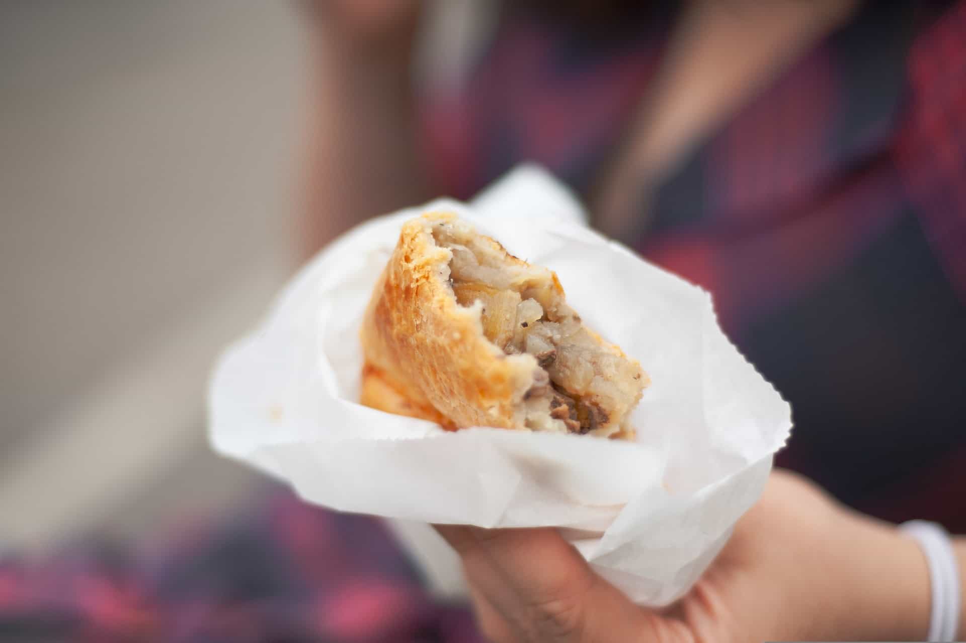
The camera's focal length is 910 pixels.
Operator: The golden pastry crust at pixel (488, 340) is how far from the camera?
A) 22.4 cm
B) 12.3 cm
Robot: A
